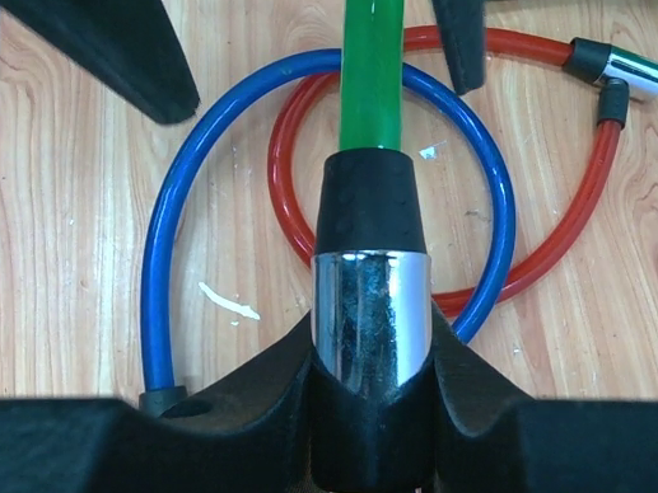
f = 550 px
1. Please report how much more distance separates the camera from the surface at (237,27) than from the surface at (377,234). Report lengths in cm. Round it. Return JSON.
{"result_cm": 23}
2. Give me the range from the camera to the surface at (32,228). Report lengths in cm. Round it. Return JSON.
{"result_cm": 28}
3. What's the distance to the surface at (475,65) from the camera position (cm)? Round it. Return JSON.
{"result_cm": 10}
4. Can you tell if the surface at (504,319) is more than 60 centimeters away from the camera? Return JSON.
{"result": false}
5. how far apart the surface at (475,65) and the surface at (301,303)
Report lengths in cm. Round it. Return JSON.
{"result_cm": 19}
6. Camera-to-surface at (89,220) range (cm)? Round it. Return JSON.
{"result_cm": 29}
